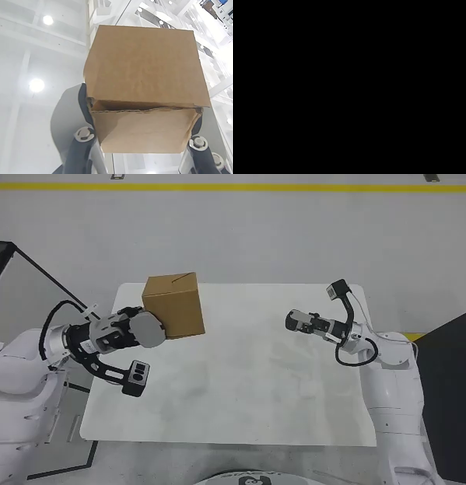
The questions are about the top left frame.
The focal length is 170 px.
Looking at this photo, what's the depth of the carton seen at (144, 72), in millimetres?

107 millimetres

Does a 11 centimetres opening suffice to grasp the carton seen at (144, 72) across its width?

yes

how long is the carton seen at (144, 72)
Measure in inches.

4.0 inches

